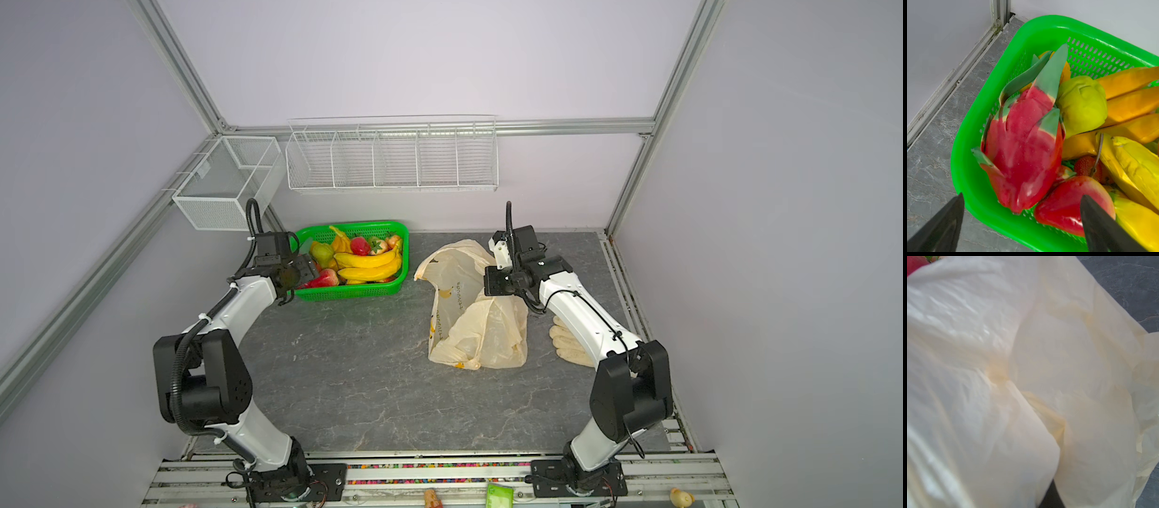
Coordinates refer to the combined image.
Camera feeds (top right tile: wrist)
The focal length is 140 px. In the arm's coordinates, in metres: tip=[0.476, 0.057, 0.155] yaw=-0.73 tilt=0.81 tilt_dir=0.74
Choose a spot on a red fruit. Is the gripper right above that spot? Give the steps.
Red fruit: at (1060, 209)
Where the gripper would land: (1013, 199)
Offset right in the image ~ 0.044 m
Offset up in the image ~ -0.009 m
Image right, in the arm's axes = (cos(yaw), sin(yaw)) = (cos(-0.73), sin(-0.73)) = (0.745, -0.667)
Image up, in the arm's axes = (-sin(yaw), cos(yaw)) = (0.667, 0.745)
Move = offset right * image right + offset up * image up = 0.044 * (0.745, -0.667) + (-0.009) * (0.667, 0.745) = (0.027, -0.036) m
Target = tip + move = (0.476, 0.057) + (0.027, -0.036) = (0.503, 0.021) m
Length of the move = sqrt(0.027**2 + (-0.036)**2) = 0.045 m
Lined up (within 0.02 m)? 0.045 >= 0.02, so no
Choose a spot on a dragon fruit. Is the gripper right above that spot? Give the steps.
Dragon fruit: at (1021, 153)
Where the gripper would land: (1013, 199)
Offset right in the image ~ 0.007 m
Offset up in the image ~ 0.037 m
Image right, in the arm's axes = (cos(yaw), sin(yaw)) = (cos(-0.73), sin(-0.73)) = (0.745, -0.667)
Image up, in the arm's axes = (-sin(yaw), cos(yaw)) = (0.667, 0.745)
Move = offset right * image right + offset up * image up = 0.007 * (0.745, -0.667) + 0.037 * (0.667, 0.745) = (0.030, 0.023) m
Target = tip + move = (0.476, 0.057) + (0.030, 0.023) = (0.506, 0.080) m
Length of the move = sqrt(0.030**2 + 0.023**2) = 0.038 m
Lined up (within 0.02 m)? 0.038 >= 0.02, so no
